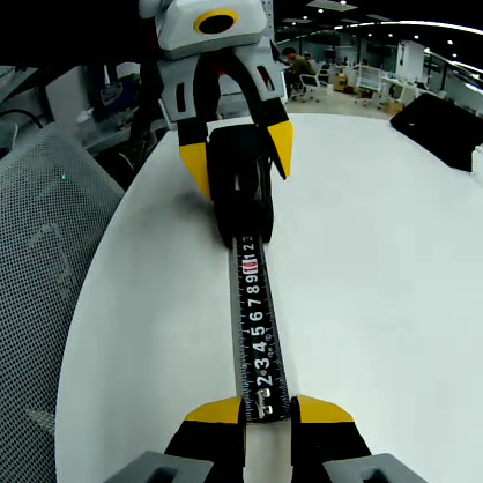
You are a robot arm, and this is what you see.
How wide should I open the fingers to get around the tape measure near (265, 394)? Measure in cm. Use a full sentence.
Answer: To grasp the tape measure near (265, 394), the gripper must open about 2.3cm.
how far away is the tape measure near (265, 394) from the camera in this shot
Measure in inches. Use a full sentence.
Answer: The tape measure near (265, 394) appears at a camera distance of 4.6in.
